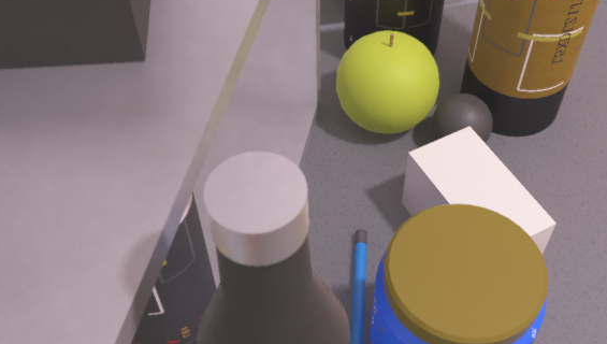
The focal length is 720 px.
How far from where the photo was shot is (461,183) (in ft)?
1.429

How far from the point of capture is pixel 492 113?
518 millimetres

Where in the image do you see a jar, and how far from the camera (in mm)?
(454, 312), 327 mm

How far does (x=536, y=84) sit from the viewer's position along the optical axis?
48.6 centimetres

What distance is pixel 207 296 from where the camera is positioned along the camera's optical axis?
14.56 inches

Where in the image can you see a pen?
[358,312]

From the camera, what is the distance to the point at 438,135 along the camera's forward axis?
500mm

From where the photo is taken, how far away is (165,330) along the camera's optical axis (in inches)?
14.29

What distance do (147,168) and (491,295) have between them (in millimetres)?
169

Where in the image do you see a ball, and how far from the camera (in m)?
[462, 116], 0.487 m

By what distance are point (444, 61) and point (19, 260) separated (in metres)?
0.412

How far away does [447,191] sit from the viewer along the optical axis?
43.2 cm

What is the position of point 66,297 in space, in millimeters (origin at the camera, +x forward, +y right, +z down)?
(234, -75, 40)

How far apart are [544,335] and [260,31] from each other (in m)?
0.267

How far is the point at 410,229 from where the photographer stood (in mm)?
356

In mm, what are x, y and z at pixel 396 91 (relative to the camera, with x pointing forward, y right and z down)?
(483, 63, -53)

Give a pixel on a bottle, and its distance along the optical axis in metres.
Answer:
(271, 317), 0.238 metres
